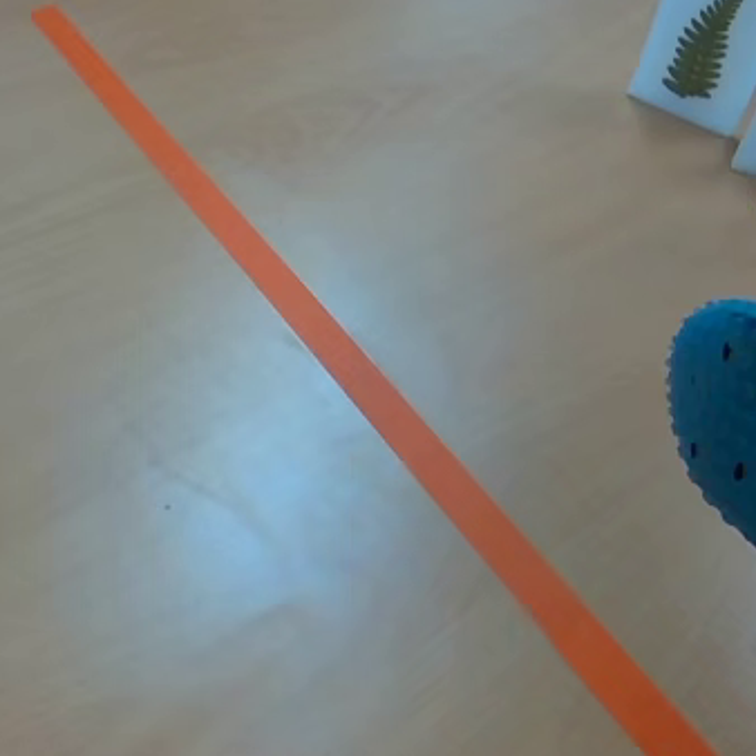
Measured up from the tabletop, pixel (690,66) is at 1 inch.
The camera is 12 inches above the tabletop.
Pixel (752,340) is 9 inches above the tabletop.
